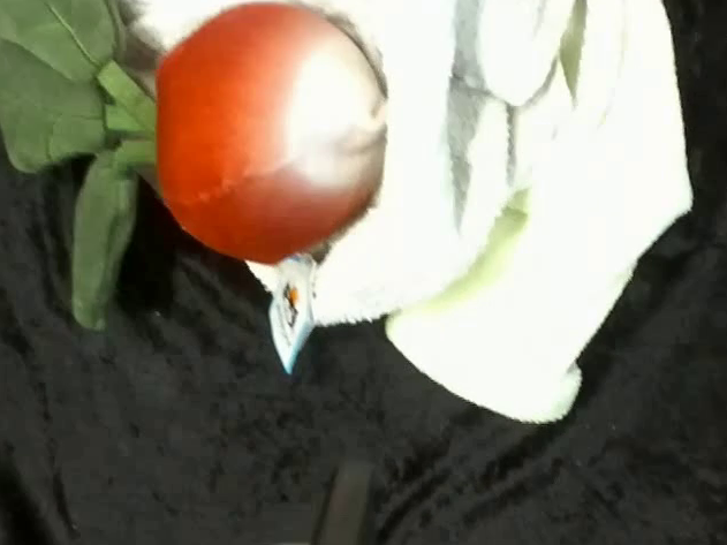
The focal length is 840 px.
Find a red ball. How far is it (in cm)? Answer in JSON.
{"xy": [255, 131], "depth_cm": 25.8}
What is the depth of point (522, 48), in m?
0.269
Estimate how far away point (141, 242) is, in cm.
37.6
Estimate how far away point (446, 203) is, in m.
0.270
